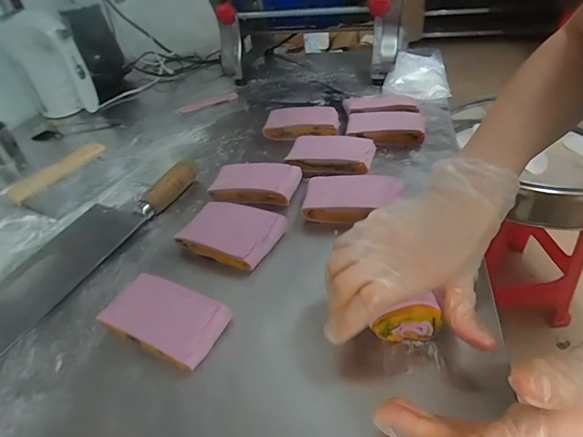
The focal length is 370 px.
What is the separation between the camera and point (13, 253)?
1.397ft

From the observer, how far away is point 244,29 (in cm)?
75.9

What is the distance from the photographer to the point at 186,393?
28.3 cm

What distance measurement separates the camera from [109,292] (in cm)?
36.9

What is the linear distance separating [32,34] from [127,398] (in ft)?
2.141

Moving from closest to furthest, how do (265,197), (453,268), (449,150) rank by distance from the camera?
(453,268) → (265,197) → (449,150)

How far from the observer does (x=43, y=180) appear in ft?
1.695

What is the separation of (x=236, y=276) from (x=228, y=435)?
5.83 inches

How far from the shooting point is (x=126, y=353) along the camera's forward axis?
1.034ft

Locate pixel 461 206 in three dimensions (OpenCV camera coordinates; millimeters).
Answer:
(127, -9, 275)

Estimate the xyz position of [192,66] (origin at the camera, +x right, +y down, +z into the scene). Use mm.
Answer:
(-240, -370, 897)

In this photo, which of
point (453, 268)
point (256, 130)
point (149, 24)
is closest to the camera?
point (453, 268)

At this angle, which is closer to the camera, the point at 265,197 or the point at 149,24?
the point at 265,197

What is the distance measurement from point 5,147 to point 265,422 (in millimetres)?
619

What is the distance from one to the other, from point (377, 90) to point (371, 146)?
0.793ft

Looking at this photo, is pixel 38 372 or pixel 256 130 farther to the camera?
pixel 256 130

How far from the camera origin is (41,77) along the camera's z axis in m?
0.678

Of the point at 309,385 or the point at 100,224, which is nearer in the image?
the point at 309,385

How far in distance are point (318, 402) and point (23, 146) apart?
2.180ft

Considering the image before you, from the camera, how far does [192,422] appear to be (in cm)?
27.3

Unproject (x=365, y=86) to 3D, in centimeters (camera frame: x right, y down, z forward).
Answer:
(14.1, -25.2, 70.5)

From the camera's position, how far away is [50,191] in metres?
0.499

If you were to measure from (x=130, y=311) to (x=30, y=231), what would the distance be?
0.232 meters
